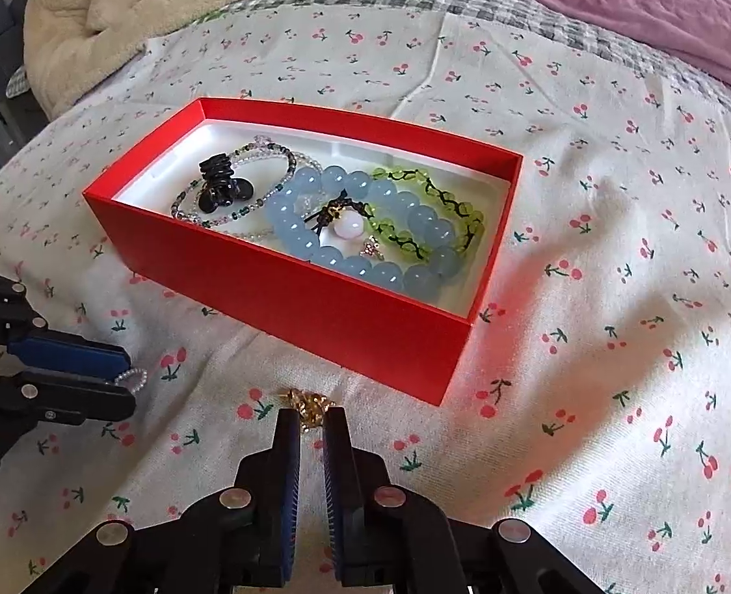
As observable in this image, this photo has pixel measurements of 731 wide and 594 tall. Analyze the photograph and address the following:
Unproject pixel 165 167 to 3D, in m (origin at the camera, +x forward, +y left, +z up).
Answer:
(0.186, 0.104, 0.071)

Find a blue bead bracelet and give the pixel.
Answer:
(311, 244)

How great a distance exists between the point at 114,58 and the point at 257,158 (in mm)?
486

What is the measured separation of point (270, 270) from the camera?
12.6 cm

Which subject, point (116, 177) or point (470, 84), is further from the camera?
point (470, 84)

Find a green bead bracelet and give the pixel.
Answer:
(466,211)

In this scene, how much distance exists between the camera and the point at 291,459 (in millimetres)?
89

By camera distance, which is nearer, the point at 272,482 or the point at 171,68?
the point at 272,482

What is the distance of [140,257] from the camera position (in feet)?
0.569

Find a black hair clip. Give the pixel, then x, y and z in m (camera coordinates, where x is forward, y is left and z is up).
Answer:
[224, 186], at (0.159, 0.059, 0.048)

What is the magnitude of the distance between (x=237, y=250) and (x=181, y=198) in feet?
0.233

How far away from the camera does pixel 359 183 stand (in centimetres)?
16.3

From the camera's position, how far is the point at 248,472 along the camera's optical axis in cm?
8.6

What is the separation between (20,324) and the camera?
0.409ft

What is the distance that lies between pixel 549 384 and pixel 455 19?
0.327 meters

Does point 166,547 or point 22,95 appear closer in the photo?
point 166,547

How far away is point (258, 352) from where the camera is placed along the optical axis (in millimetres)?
162

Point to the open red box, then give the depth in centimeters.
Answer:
[285, 290], 13.2 centimeters

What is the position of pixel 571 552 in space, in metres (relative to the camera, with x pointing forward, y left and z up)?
(0.106, -0.076, -0.087)

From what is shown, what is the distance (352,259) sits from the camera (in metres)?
0.140

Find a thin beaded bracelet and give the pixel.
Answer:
(259,160)

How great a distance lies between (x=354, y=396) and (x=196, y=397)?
6.5 cm

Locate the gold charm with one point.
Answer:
(309, 405)
